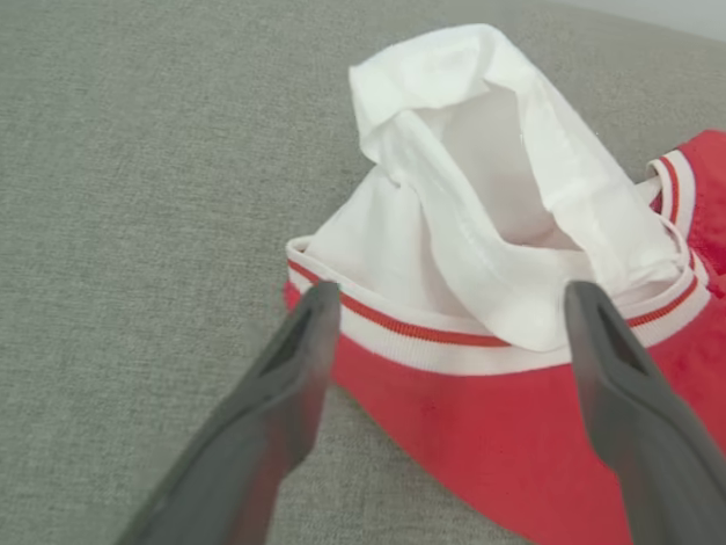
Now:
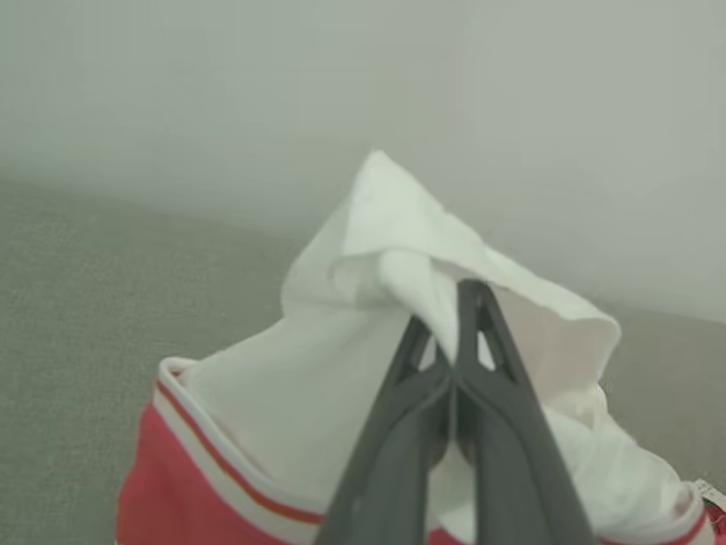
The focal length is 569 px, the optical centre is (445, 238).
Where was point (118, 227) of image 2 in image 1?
out of view
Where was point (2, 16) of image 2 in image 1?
out of view
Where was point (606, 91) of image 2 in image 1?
out of view
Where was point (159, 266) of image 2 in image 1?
[397, 6]
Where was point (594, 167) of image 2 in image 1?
out of view
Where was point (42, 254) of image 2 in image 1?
out of view
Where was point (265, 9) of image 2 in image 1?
out of view
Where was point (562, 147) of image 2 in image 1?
out of view
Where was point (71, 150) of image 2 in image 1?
out of view
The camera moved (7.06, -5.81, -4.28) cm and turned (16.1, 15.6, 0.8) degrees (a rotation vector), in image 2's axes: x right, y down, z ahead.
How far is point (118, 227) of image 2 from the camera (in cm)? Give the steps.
Match in image 1: out of view, so can't triangulate
Depth by eye ~ 39.7 cm
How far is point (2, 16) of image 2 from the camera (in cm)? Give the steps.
Match in image 1: out of view, so can't triangulate
Depth by eye ~ 46.0 cm
